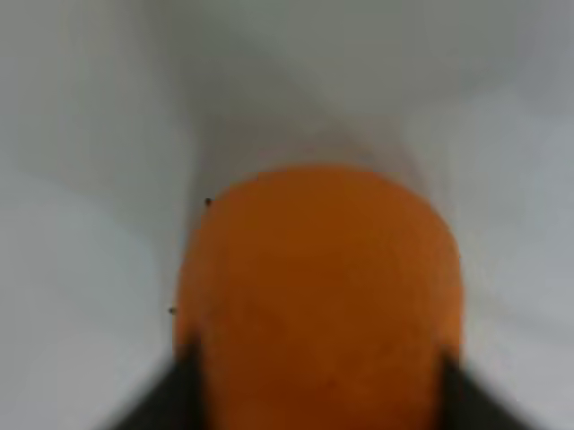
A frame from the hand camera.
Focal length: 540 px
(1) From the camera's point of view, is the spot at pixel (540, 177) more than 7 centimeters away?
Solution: Yes.
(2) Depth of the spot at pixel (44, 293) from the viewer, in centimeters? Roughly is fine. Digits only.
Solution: 13
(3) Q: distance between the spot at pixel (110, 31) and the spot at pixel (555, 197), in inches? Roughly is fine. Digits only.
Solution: 4
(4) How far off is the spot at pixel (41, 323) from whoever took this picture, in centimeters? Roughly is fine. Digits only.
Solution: 13
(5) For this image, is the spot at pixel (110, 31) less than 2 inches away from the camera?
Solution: No.
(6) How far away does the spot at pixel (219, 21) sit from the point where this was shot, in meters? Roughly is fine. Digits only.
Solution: 0.10
